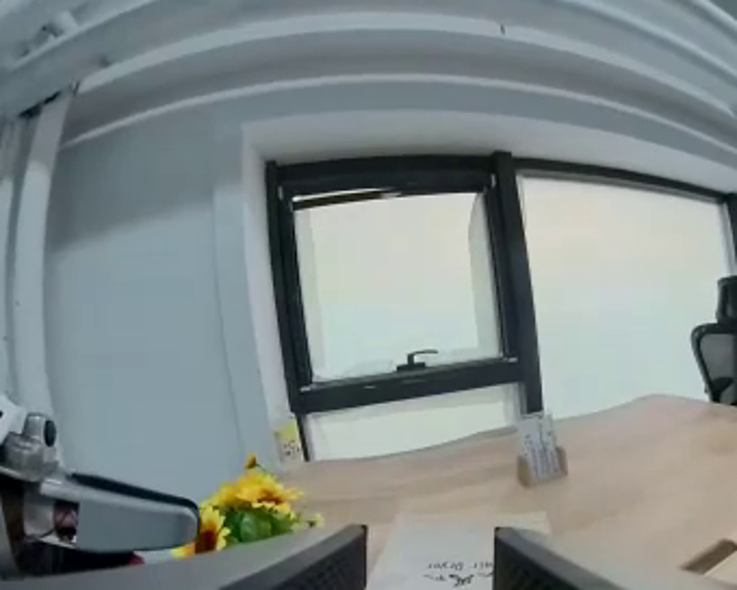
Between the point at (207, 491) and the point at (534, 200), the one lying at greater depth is the point at (534, 200).
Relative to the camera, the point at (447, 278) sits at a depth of 1303mm.
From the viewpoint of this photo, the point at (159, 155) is 1010mm away.
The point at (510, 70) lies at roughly 1061mm from the camera.
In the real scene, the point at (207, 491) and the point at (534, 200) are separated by 1647mm, point to point.
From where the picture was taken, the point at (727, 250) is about 1335mm away.
